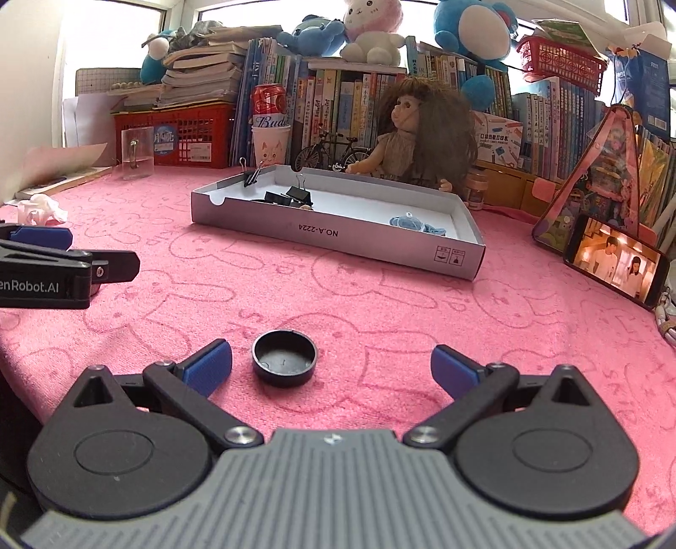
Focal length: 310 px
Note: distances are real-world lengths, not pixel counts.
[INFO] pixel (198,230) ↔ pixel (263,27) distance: 551 millimetres
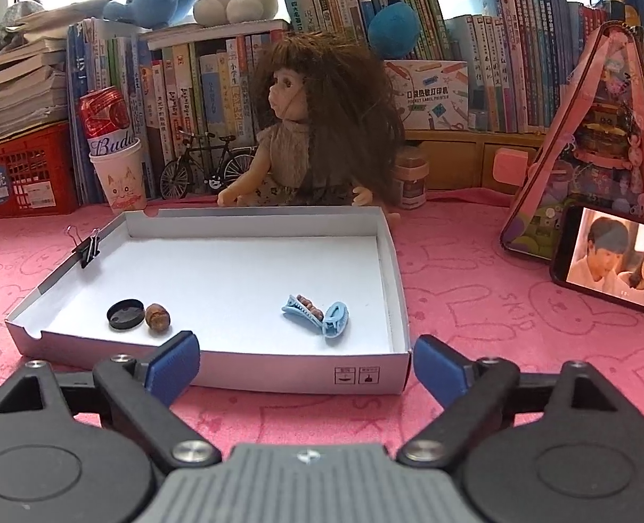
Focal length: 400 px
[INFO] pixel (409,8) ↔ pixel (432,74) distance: 98 millimetres
